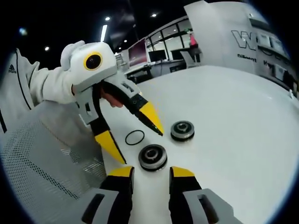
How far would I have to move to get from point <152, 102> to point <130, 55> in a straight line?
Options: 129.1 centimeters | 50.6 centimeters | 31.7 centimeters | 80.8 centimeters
80.8 centimeters
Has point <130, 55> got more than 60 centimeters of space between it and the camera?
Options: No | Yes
Yes
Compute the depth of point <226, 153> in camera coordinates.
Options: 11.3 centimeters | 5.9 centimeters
11.3 centimeters
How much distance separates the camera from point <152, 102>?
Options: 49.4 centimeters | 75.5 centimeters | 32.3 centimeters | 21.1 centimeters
32.3 centimeters
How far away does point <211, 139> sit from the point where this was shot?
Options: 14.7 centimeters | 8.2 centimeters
14.7 centimeters
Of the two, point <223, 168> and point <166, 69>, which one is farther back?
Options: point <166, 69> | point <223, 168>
point <166, 69>
